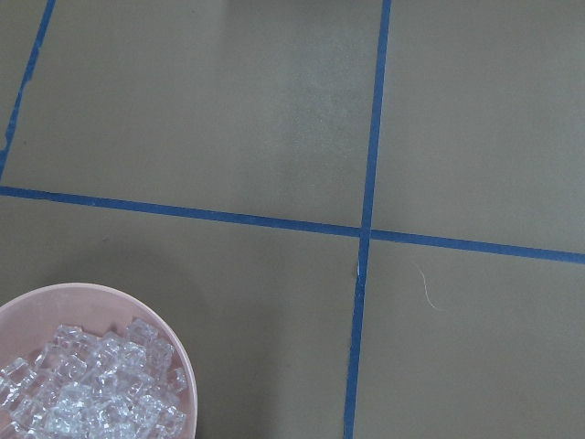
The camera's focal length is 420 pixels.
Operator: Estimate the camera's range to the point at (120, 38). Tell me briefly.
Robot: Approximately 20 inches.
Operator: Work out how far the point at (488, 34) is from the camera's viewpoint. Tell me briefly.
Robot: 20 inches.
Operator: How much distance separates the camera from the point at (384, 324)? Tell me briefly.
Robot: It's roughly 17 inches from the lens.
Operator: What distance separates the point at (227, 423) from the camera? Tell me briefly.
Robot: Around 16 inches.
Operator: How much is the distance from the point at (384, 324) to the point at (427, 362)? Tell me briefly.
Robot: Roughly 2 inches.
